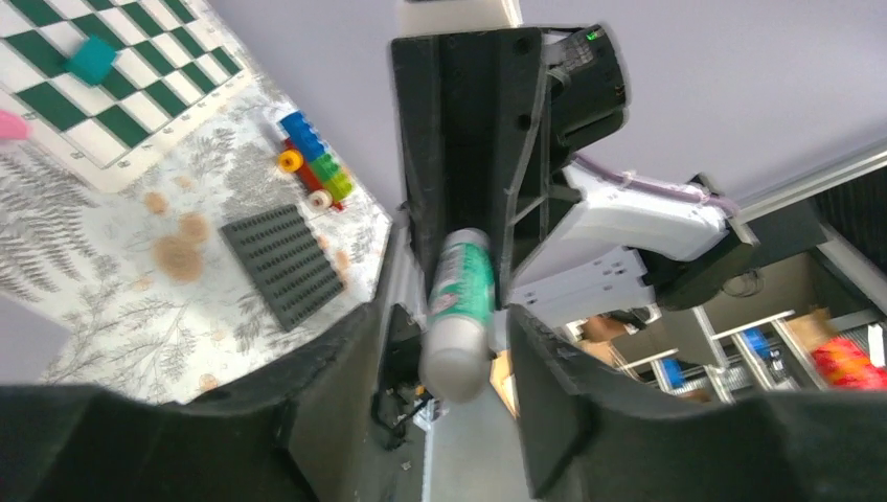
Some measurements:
the glue stick at pixel (454, 361) breadth	1.8cm
proximity winner the glue stick at pixel (454, 361) vs the checkerboard at pixel (109, 128)	The glue stick
distance the glue stick at pixel (454, 361) to the checkerboard at pixel (109, 128)	43.5cm
